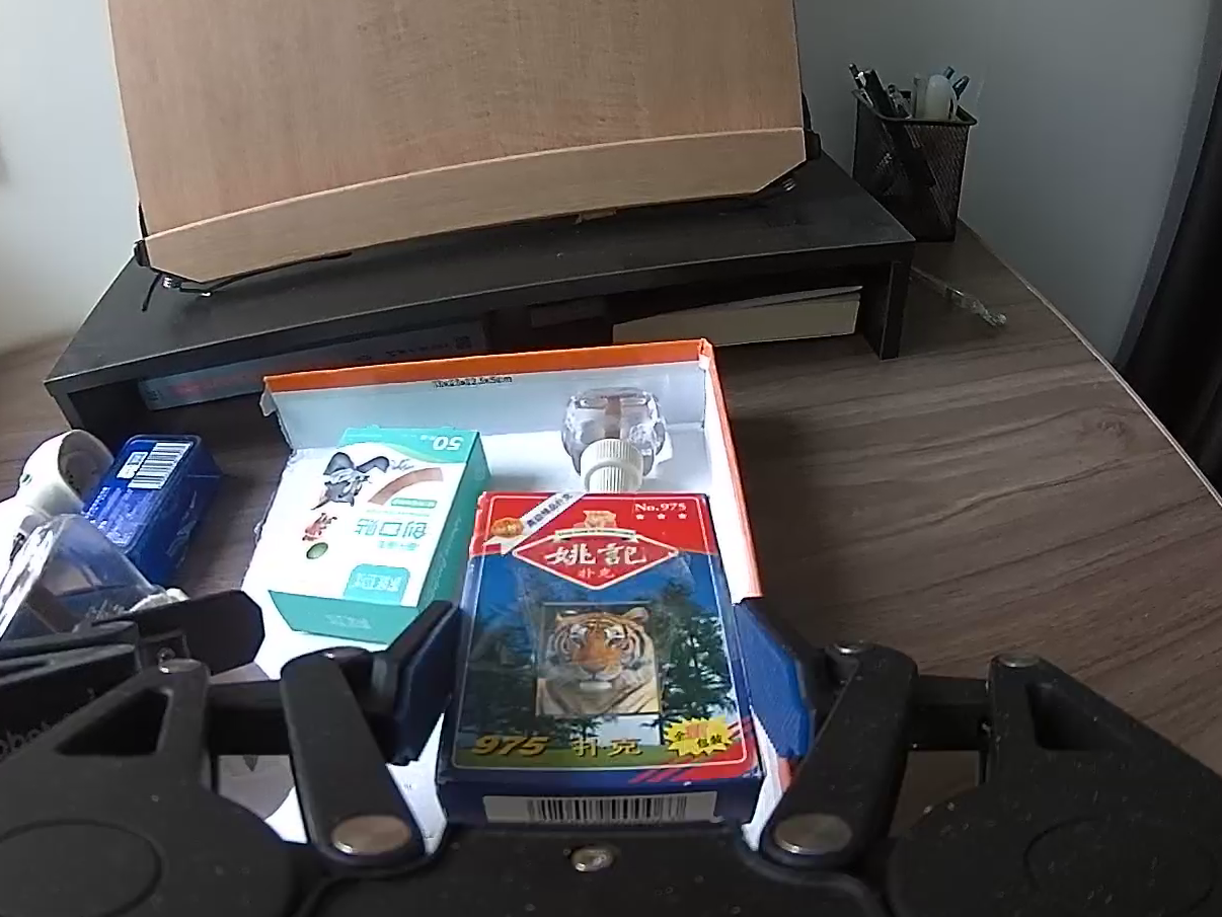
**Question:** Measuring distance in pixels from the image's bottom edge, which of the tiger or the white cap at pixel column 613, row 467 is farther? Format: JSON
**Answer:** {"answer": "the white cap"}

**Question:** If both were the same real size, which would look bigger in the photo: the white cap at pixel column 613, row 467 or the tiger? Format: JSON
**Answer:** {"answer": "the tiger"}

